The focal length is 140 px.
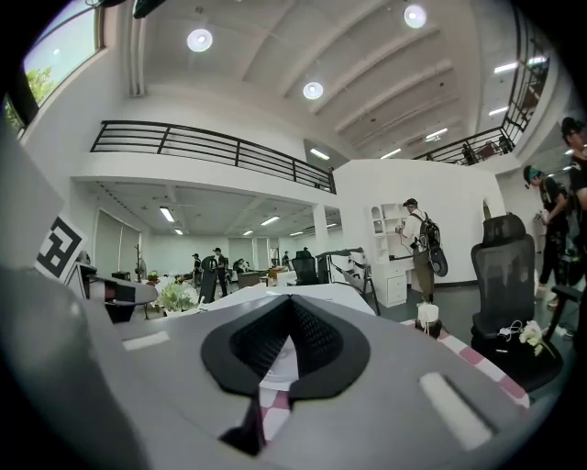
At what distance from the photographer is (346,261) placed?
2.629m

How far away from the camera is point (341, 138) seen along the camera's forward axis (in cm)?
508.8

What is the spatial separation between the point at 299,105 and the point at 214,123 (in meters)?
3.315

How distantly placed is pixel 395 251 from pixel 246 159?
12.241 ft

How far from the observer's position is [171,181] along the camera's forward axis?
1.913m

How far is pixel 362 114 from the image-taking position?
378.0 centimetres

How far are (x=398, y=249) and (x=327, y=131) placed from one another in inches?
194.60

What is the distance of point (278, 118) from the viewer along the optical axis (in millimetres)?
3552

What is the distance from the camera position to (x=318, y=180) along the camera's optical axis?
4.053m

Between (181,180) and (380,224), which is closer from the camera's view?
(181,180)

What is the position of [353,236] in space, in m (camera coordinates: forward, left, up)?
(3.493, -1.629, -0.120)

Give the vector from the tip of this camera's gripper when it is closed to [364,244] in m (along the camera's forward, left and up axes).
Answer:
(3.071, -1.791, -0.262)

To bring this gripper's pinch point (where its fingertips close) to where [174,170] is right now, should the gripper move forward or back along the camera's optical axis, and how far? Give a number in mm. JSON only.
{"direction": "forward", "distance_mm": 1803}

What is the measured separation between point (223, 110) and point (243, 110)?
571 millimetres

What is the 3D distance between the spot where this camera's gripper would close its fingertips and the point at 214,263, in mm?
1421

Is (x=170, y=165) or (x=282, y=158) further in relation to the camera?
(x=282, y=158)

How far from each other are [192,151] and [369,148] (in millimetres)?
6741

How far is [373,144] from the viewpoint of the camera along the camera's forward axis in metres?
5.085

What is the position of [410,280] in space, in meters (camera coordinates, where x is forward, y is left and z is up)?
(2.216, -2.393, -0.984)

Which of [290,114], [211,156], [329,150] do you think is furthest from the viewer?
[329,150]

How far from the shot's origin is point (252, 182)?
2691mm

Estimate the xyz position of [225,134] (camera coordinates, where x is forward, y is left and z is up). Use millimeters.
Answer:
(2619, 1543, 2243)

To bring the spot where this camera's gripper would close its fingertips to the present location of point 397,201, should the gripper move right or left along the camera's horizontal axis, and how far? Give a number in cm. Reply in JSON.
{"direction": "right", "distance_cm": 229.8}

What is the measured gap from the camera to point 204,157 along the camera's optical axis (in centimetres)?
235.7

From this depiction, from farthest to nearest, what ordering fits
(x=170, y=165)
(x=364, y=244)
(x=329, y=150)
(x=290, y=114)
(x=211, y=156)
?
(x=329, y=150)
(x=290, y=114)
(x=364, y=244)
(x=211, y=156)
(x=170, y=165)

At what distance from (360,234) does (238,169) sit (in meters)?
3.190

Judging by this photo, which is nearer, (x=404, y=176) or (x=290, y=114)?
(x=404, y=176)
